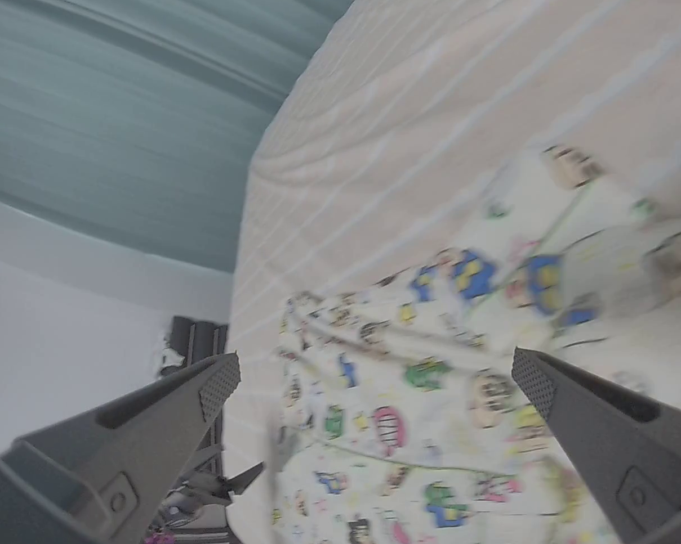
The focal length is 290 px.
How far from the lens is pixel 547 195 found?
0.160m

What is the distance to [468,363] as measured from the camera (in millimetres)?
222

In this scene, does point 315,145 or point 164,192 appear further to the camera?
point 164,192

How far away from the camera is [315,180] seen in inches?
22.24

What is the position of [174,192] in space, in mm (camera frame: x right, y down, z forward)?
(-1040, -456, 1639)

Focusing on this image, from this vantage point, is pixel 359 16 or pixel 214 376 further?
pixel 359 16

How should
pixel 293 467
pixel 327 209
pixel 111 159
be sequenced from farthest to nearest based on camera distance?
pixel 111 159, pixel 327 209, pixel 293 467

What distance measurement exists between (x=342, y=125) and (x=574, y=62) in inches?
16.73

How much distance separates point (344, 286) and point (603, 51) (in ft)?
1.274

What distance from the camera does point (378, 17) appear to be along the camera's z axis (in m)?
0.497

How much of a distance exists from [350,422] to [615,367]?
27.6 cm

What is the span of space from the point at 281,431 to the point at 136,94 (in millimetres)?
1524

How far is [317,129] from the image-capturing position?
2.073 ft

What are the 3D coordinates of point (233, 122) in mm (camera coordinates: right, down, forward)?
(-555, -726, 1293)

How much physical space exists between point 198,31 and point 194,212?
114.9 centimetres

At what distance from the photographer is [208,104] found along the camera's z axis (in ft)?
3.903

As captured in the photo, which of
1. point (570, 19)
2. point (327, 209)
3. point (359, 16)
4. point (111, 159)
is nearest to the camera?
point (570, 19)

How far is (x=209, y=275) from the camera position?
92.58 inches

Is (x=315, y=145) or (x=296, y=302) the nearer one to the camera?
(x=296, y=302)

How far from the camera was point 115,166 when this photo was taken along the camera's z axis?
1.401m

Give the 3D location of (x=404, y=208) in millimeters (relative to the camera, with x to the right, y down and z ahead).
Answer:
(74, -72, 325)

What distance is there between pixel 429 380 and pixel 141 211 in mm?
2104

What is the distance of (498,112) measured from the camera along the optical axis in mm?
224
